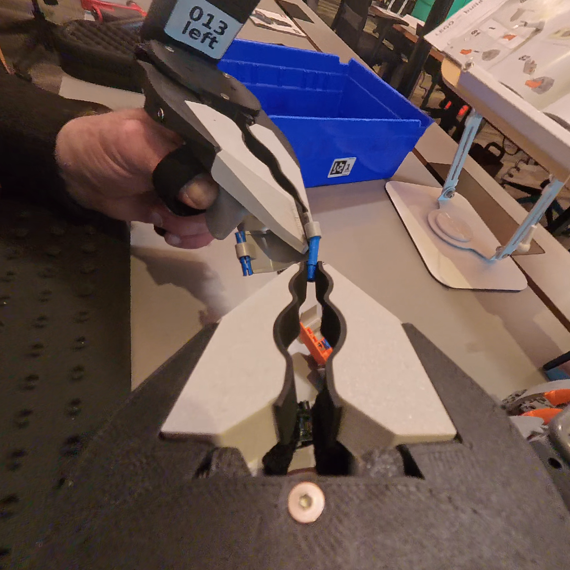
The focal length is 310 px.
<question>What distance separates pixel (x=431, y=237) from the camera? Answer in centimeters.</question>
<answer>42.4 centimetres</answer>
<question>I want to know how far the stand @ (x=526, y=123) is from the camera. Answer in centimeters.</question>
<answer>29.5 centimetres</answer>
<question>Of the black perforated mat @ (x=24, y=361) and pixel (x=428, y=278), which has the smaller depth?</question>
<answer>the black perforated mat @ (x=24, y=361)</answer>
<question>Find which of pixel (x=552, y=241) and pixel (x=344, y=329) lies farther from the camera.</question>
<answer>pixel (x=552, y=241)</answer>
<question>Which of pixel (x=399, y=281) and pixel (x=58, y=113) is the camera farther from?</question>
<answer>pixel (x=399, y=281)</answer>
